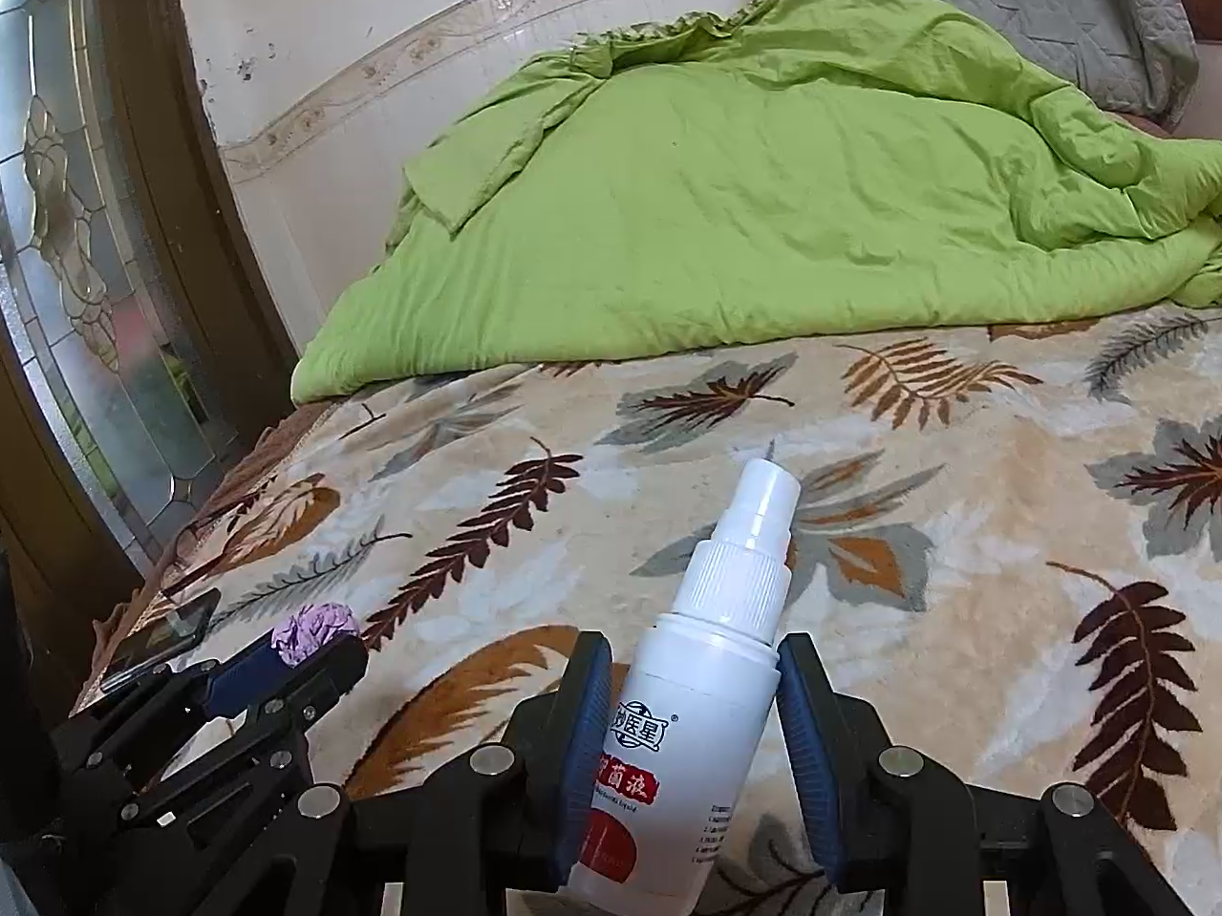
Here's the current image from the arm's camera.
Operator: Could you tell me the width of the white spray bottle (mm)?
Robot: About 28 mm.
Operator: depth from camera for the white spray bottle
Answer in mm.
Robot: The depth is 99 mm.
